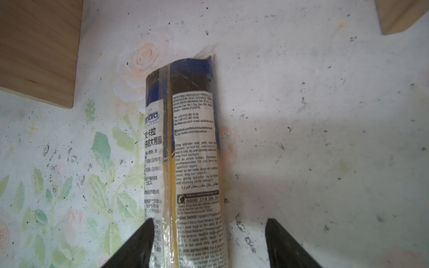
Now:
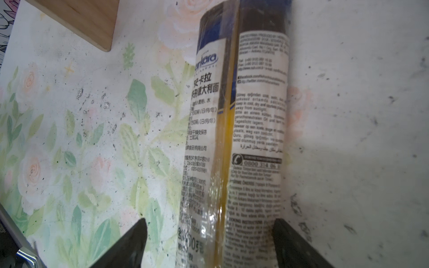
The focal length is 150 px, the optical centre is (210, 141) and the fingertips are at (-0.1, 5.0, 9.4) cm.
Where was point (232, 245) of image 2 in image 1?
out of view
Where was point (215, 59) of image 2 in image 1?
[157, 116]
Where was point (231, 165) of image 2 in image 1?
[176, 204]
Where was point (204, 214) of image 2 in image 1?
[162, 250]
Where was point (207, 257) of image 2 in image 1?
out of view
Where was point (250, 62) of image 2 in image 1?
[181, 118]
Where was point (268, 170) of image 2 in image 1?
[207, 202]
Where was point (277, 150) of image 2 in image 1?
[213, 183]
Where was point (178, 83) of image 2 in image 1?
[136, 132]
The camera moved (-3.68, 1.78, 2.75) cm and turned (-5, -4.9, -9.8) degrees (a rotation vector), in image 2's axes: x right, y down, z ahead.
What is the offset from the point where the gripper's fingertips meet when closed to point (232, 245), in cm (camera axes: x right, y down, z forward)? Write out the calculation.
Same point in image 1: out of view, so can't triangulate
Estimated depth ≈ 9.3 cm
Right of the camera ≈ 1.4 cm
Down from the camera ≈ 6.0 cm
Offset = (right, down, depth) - fingertips = (1.4, 6.0, 9.3) - (-0.1, 5.0, 9.4) = (1.5, 1.0, -0.1) cm
Between the fingers? yes
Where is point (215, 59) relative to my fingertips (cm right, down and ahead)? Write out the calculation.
Same point in image 1: (157, 116)
Lens distortion: small
Corrected for the turn = (157, 116) rotated by (5, 4.9, 9.8) degrees = (176, 96)
Disparity in x = 176 - 215 = -39 px
Pixels from centre = 176 - 210 = -34 px
Depth = (focal length × move right - pixels from centre × move ahead) / disparity = (150 × (-3.68) - (-34) × 2.75) / (-39) = (-552 - (-93.5)) / (-39) = -458.5 / (-39) = 11.8 cm
Right of the camera ≈ 0.4 cm
Down from the camera ≈ -6.1 cm
Offset = (right, down, depth) - fingertips = (0.4, -6.1, 11.8) - (-0.1, 5.0, 9.4) = (0.5, -11.1, 2.4) cm
Between the fingers? no
